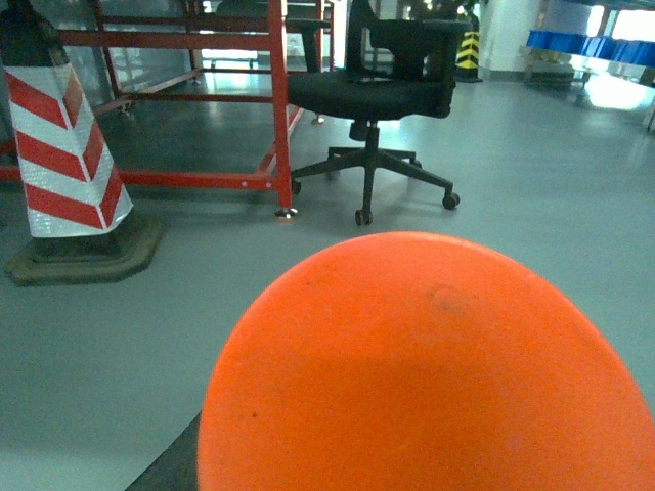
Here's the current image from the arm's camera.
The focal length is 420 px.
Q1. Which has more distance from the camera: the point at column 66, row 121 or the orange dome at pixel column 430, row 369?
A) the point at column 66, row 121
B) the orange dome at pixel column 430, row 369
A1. A

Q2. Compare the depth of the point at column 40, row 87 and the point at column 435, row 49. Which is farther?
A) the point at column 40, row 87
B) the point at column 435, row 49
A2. B

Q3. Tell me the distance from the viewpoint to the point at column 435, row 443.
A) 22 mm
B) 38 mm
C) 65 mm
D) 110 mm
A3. C

